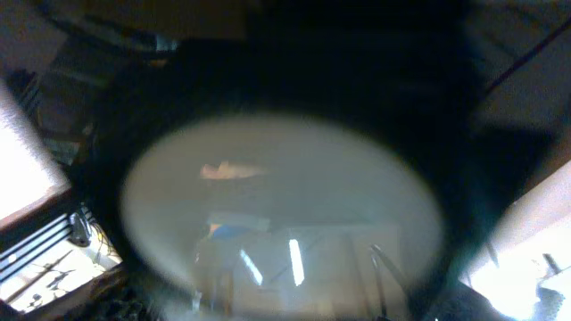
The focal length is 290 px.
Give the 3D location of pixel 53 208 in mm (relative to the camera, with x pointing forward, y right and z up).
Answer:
(346, -281, -57)

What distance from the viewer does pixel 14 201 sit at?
0.292 metres

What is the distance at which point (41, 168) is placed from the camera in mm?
299

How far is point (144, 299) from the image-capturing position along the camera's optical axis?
8.4cm

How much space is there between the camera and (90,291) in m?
0.064

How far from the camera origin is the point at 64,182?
0.339m

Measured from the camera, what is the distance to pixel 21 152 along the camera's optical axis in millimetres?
267

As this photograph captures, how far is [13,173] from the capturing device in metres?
0.272

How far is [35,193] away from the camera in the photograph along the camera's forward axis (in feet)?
1.023

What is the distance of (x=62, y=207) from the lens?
1.161 ft
